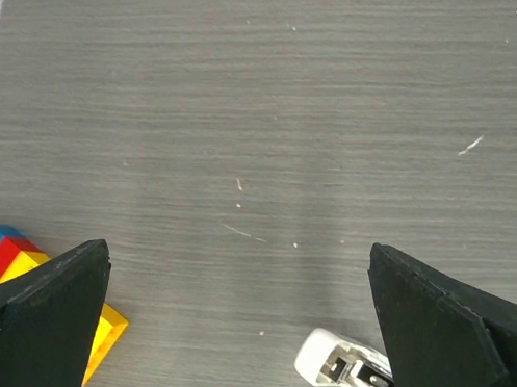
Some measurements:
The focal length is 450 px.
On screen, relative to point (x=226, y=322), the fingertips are higher.
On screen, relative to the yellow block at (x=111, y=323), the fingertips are higher.
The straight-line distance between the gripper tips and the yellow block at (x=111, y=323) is 22.2 centimeters.
